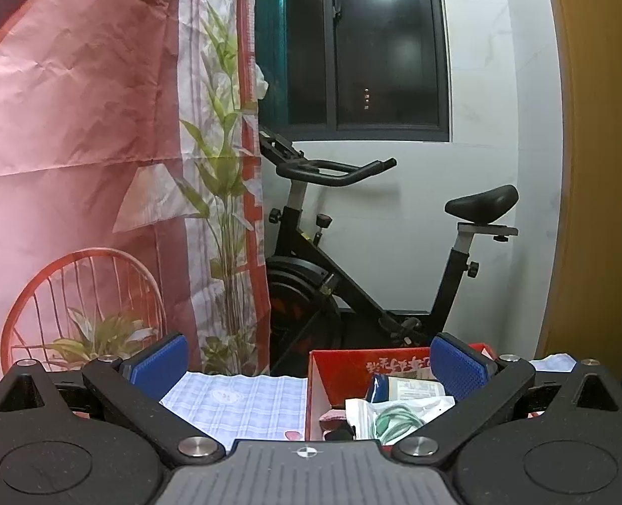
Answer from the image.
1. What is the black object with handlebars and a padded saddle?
An exercise bike
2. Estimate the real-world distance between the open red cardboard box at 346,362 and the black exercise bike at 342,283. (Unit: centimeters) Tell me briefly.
Looks like 70.7 centimeters.
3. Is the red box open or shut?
Open
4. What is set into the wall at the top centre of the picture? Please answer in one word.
Window
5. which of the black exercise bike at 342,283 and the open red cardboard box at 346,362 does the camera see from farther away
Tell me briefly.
The farther one is the black exercise bike.
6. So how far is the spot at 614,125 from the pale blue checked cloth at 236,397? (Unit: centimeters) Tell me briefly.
Around 103.6 centimeters, point to point.
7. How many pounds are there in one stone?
14 pounds
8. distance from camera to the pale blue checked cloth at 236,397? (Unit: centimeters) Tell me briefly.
67.4 centimeters or so.
